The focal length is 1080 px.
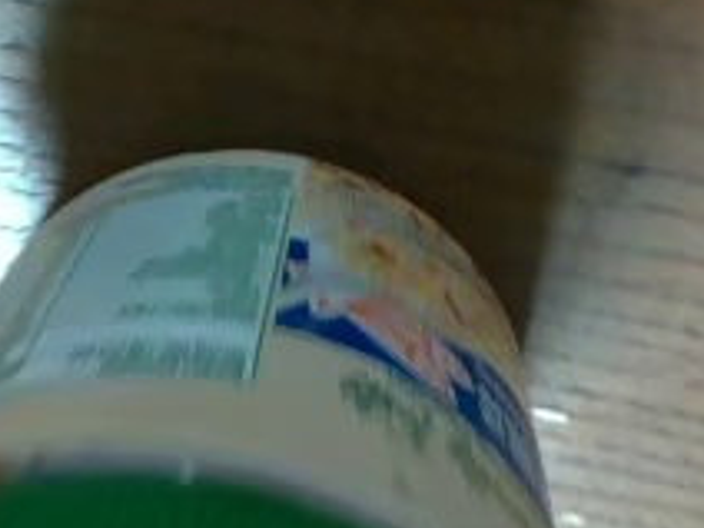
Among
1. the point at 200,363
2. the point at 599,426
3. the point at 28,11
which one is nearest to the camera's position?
the point at 200,363

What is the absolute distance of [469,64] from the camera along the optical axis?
12.1 centimetres

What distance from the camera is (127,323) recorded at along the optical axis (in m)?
0.085

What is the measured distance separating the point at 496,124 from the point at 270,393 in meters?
0.056

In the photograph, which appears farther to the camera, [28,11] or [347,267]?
[28,11]

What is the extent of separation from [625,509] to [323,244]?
7.3cm

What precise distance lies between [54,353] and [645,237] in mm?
75

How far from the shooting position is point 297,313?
3.47 inches

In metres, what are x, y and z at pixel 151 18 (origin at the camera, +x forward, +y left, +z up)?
(0.120, 0.023, 0.028)

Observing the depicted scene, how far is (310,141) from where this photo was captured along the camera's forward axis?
0.126 metres

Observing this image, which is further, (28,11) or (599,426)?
(599,426)

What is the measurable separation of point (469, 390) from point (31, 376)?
0.038 metres

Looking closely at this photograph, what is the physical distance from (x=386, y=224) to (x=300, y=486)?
0.042m

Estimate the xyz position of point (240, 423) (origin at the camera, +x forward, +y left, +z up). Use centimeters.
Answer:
(7.6, 0.8, -1.1)

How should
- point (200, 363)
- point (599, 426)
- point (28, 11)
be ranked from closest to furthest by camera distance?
point (200, 363), point (28, 11), point (599, 426)

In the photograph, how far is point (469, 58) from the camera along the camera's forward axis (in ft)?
0.396

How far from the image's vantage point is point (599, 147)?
125 millimetres

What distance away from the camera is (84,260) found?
0.096m

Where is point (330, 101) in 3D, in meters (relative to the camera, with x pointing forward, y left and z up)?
(0.124, 0.003, 0.019)

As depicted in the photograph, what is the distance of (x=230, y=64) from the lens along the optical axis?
12.2 cm

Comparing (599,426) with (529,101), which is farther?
(599,426)

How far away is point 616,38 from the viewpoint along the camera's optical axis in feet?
0.391

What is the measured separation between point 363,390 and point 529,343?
0.058m
